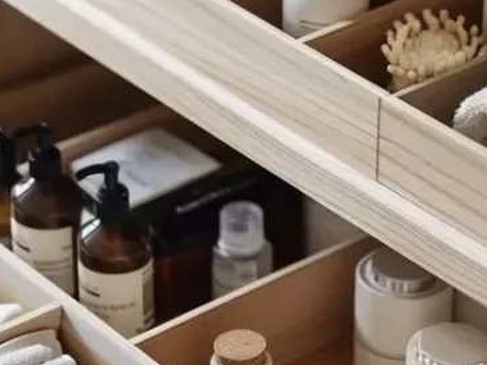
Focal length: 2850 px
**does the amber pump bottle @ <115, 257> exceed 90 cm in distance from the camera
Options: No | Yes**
Yes

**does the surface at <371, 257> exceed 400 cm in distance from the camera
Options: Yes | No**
No

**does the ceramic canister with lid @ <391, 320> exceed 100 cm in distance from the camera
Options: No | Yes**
Yes

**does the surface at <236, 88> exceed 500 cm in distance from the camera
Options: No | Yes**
No

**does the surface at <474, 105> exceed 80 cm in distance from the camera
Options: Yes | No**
Yes

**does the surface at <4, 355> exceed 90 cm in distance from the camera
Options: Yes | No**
Yes

